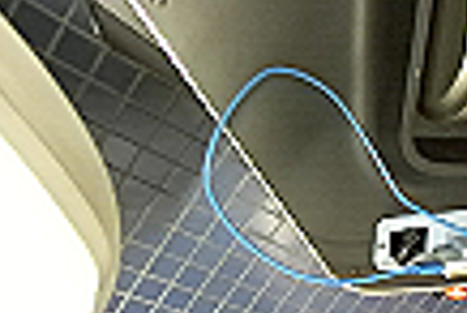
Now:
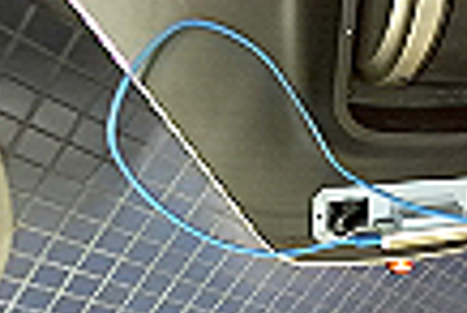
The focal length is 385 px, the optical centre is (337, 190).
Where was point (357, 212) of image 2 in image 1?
[418, 241]
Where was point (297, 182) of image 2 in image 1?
[360, 213]
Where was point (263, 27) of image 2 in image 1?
[335, 70]
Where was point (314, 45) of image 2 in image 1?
[382, 85]
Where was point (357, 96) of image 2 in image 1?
[415, 129]
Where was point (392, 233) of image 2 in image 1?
[453, 261]
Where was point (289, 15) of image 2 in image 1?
[358, 58]
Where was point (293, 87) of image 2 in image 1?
[361, 126]
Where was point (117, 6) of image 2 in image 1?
[209, 58]
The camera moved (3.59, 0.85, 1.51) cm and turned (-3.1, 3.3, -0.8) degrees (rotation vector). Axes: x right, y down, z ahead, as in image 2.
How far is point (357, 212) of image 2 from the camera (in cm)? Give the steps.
Same point in image 1: (418, 241)
Lens distortion: small
Without the rotation = (418, 241) rotated by (3.1, -3.3, 0.8) degrees = (394, 220)
Disparity in x = 394 - 357 = 37 px
Pixels from centre = 394 - 337 = 57 px
Depth = (focal length * move right - pixels from centre * move ahead) / disparity = (385 * 3.59 - 57 * 1.51) / 37 = (1382.15 - 86.07) / 37 = 1296.08 / 37 = 35.0 cm
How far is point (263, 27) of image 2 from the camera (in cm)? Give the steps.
Same point in image 1: (335, 70)
Lens distortion: small
Without the rotation = (335, 70) rotated by (3.1, -3.3, 0.8) degrees = (314, 46)
Disparity in x = 314 - 263 = 51 px
Pixels from centre = 314 - 337 = -23 px
Depth = (focal length * move right - pixels from centre * move ahead) / disparity = (385 * 3.59 - (-23) * 1.51) / 51 = (1382.15 - (-34.73)) / 51 = 1416.88 / 51 = 27.8 cm
